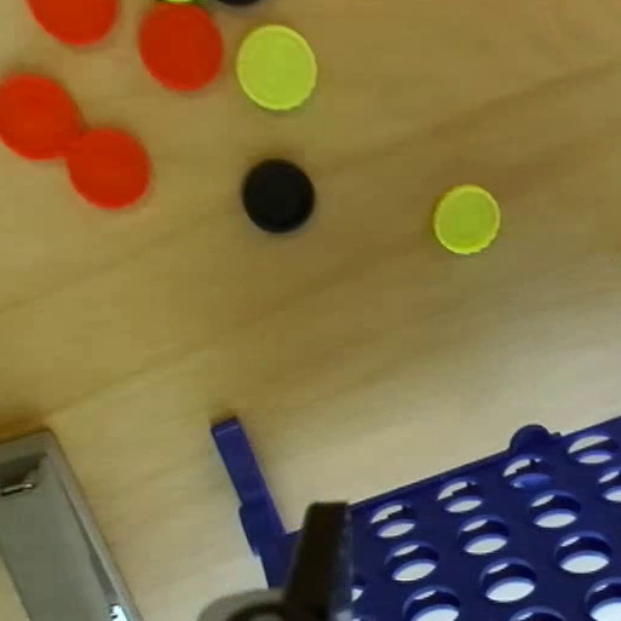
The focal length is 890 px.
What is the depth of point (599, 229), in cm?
45.1
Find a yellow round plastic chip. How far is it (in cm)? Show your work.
Pixel: (466, 219)
Opposite edges: (467, 184), (467, 254)
Apparent span = 254 − 184 = 70 px
Actual span ≈ 3.3 cm
Depth = focal length × actual span ÷ apparent span = 890 × 3.3 ÷ 70 = 42.0 cm
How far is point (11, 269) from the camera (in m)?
0.380
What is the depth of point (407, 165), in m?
0.405
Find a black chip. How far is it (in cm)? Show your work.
Pixel: (279, 189)
Opposite edges: (278, 160), (278, 233)
Apparent span = 233 − 160 = 73 px
Actual span ≈ 3.1 cm
Depth = focal length × actual span ÷ apparent span = 890 × 3.1 ÷ 73 = 37.8 cm
